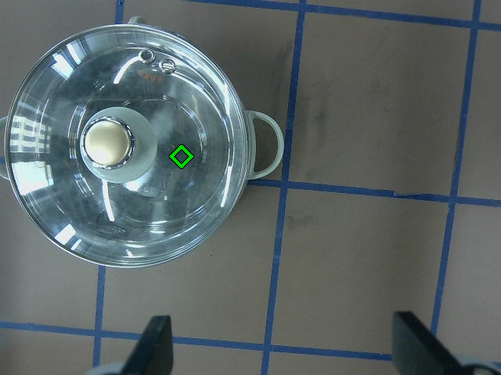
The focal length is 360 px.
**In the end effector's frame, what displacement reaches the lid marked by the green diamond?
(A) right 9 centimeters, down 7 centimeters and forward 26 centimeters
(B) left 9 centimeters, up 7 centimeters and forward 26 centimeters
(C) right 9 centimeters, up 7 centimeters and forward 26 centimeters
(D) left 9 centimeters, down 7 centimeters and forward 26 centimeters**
B

